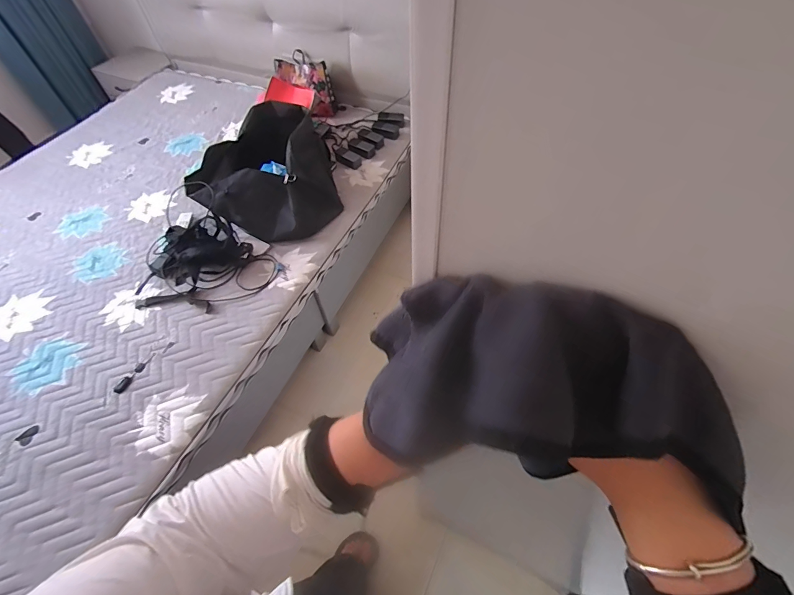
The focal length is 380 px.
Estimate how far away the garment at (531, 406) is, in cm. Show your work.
Opposite edges: (365, 396), (745, 473)
Physical size ~ 21.6 cm
Apparent size = sqrt((745 - 365)**2 + (473 - 396)**2) = 388 px
Distance = focal length * physical size / apparent size = 380 * 21.6 / 388 = 21.2 cm
